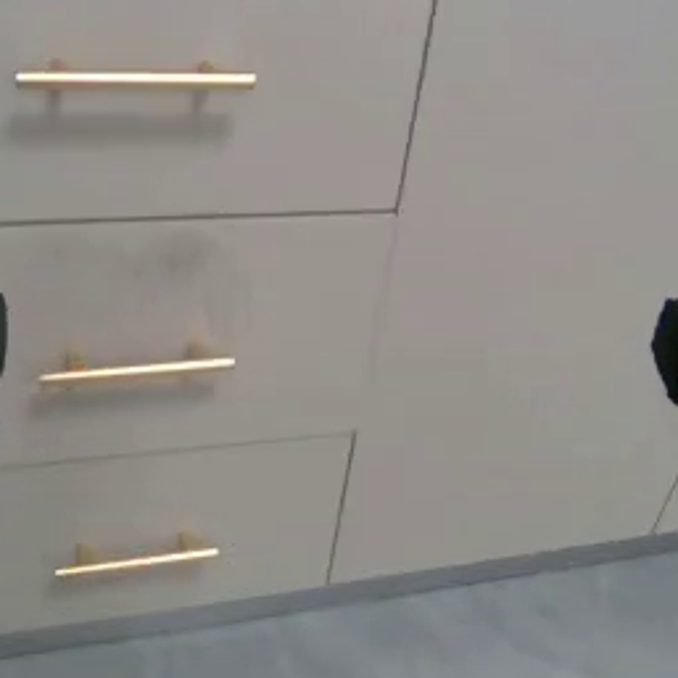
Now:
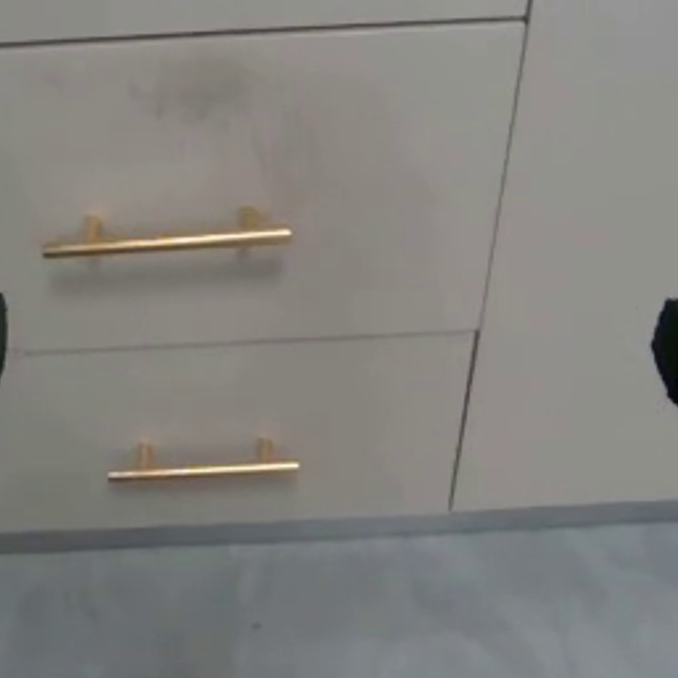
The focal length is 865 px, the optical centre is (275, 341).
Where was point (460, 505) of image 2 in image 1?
[335, 578]
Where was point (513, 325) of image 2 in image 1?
[378, 429]
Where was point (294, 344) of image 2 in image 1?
[212, 452]
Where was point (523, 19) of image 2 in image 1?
[394, 211]
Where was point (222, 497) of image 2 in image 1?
[133, 594]
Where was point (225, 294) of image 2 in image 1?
[163, 413]
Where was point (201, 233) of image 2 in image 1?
[151, 365]
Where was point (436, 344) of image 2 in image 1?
[321, 447]
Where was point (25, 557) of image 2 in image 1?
out of view
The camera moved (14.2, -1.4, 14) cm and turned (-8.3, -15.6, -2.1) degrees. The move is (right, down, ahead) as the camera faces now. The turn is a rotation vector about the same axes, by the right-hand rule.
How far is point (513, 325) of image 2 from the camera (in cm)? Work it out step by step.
Match in image 1: (378, 429)
Lens distortion: small
Corrected for the turn = (378, 429) rotated by (8.3, 15.6, 2.1) degrees = (629, 313)
Disparity in x = 629 - 513 = 116 px
Pixels from centre = 629 - 275 = 354 px
Depth = (focal length * move right - pixels from centre * move ahead) / disparity = (865 * 14.2 - 354 * 14) / 116 = (12283 - 4956) / 116 = 7327 / 116 = 63.2 cm
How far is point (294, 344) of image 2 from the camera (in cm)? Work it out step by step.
Match in image 1: (212, 452)
Lens distortion: small
Corrected for the turn = (212, 452) rotated by (8.3, 15.6, 2.1) degrees = (448, 328)
Disparity in x = 448 - 294 = 154 px
Pixels from centre = 448 - 275 = 173 px
Depth = (focal length * move right - pixels from centre * move ahead) / disparity = (865 * 14.2 - 173 * 14) / 154 = (12283 - 2422) / 154 = 9861 / 154 = 64.0 cm
